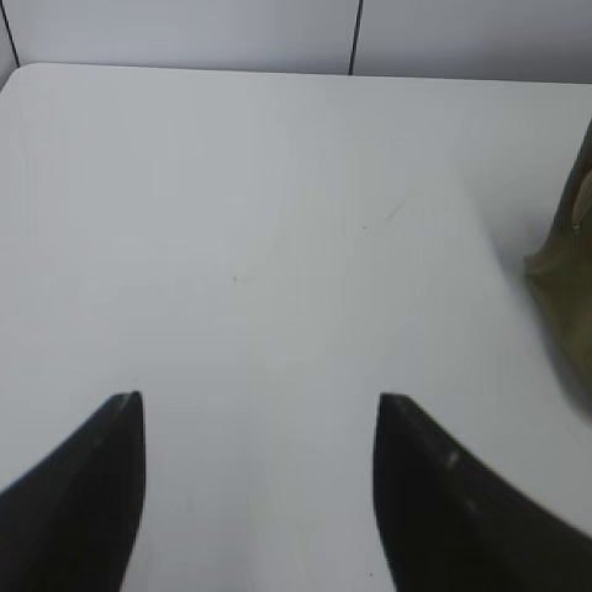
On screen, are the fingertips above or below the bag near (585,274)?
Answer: In the image, the fingertips are below the bag near (585,274).
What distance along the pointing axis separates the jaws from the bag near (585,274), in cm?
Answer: It's 29.4cm.
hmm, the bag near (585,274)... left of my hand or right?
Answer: Right, that's it.
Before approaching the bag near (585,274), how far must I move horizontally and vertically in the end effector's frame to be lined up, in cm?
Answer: It's 22.7cm to the right and 7.4cm down.
